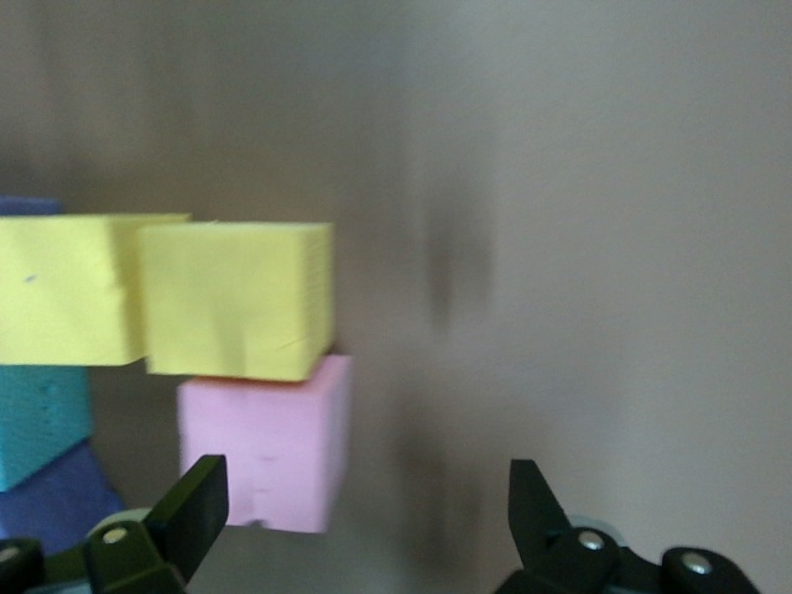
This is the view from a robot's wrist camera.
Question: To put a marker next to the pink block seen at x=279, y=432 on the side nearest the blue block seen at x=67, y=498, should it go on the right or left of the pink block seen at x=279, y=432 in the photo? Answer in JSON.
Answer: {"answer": "left"}

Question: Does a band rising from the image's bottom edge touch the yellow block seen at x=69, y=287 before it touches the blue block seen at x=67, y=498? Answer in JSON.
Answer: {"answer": "no"}

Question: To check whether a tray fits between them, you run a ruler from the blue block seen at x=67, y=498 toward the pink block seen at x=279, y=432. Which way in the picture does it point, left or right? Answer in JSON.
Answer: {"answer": "right"}

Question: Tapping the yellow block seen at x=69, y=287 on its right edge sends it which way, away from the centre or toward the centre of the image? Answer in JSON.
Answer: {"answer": "away from the centre"}

